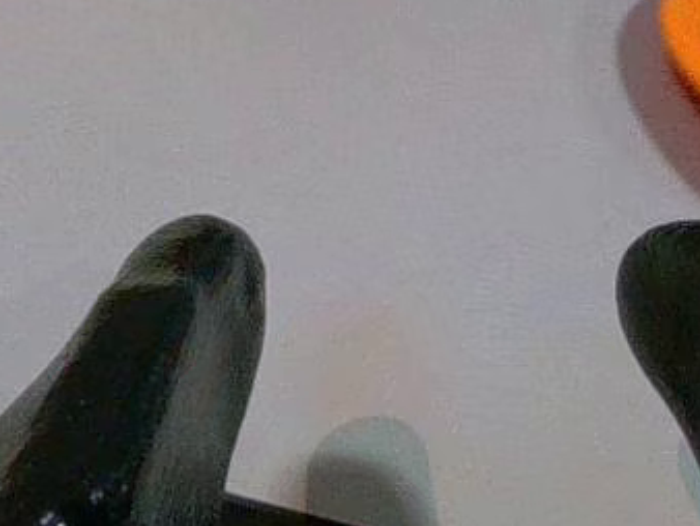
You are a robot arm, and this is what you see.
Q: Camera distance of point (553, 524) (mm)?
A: Somewhere near 140 mm.
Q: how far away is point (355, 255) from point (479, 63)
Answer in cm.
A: That's roughly 11.4 cm.
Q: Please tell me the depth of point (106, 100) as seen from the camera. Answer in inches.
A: I'd say 9.3 in.
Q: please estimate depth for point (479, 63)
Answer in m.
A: It's roughly 0.273 m from the lens.
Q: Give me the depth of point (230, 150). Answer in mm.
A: 220 mm from the camera.
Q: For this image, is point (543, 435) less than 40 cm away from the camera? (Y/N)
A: Y
